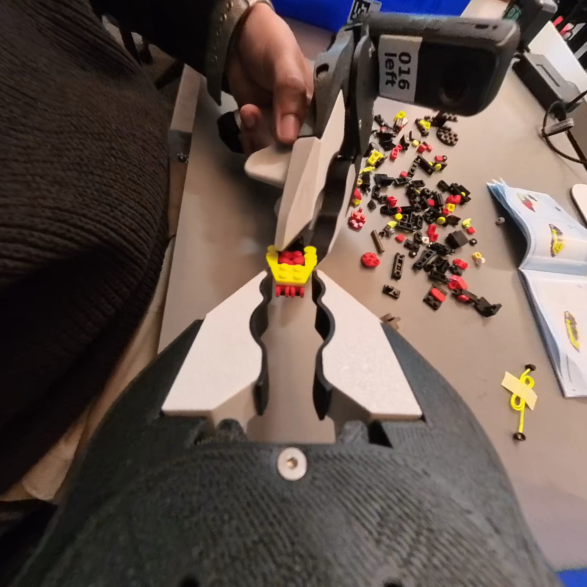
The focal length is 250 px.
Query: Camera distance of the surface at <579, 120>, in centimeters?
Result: 44.7 cm.
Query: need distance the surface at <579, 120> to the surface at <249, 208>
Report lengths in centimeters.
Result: 64.4 cm.
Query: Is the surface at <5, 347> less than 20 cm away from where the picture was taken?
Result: Yes.
